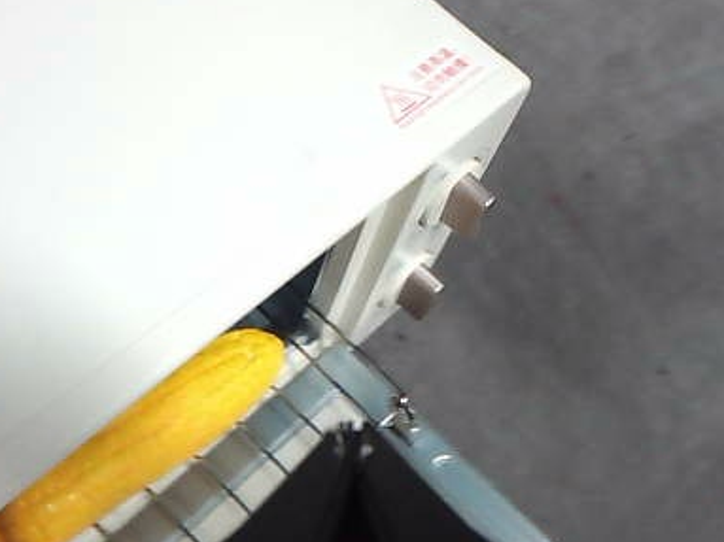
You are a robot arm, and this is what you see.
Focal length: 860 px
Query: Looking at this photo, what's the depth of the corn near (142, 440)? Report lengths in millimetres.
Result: 324 mm
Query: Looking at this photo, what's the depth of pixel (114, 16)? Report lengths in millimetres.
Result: 308 mm
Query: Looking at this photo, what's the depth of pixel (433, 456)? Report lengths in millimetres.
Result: 431 mm
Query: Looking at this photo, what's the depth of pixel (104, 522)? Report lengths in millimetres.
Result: 410 mm
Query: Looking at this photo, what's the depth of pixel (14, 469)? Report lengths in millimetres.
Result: 222 mm
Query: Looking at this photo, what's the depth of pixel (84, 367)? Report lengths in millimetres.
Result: 239 mm
